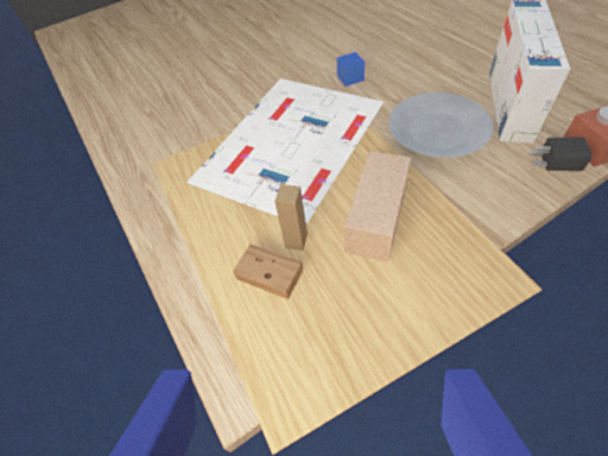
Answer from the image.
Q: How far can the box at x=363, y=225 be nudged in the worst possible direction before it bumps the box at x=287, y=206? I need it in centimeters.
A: 5.4 cm
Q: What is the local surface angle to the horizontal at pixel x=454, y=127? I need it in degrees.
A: 0°
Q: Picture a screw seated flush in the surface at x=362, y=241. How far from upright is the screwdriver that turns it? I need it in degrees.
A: 90°
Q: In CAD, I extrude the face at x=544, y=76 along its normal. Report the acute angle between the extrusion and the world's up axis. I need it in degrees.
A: 90°
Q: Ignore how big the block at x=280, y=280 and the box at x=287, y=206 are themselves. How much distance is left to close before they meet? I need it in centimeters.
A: 2.1 cm
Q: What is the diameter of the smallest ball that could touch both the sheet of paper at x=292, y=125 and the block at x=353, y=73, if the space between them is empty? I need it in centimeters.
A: 2.0 cm
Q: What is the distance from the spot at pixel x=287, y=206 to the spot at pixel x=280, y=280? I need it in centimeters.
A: 9.1 cm
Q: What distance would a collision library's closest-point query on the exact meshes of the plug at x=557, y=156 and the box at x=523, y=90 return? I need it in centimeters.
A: 1.9 cm
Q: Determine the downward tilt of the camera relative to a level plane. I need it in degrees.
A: 53°
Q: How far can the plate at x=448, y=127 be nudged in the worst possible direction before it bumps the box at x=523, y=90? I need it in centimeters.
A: 1.3 cm
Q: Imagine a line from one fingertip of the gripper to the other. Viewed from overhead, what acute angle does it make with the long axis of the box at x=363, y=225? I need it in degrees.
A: 72°
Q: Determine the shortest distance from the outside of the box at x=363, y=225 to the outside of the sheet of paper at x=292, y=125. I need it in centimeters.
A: 4.6 cm
